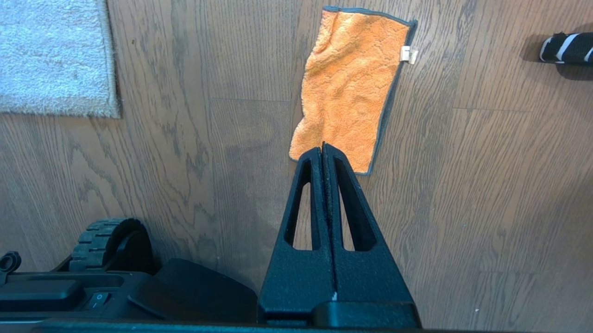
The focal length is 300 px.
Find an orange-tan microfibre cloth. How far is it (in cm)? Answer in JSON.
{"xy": [353, 61], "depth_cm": 43.2}
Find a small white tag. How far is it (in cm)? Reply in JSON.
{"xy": [408, 54], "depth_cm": 42.0}
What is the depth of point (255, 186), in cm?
51.6
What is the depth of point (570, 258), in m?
0.560
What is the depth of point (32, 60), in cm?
44.6
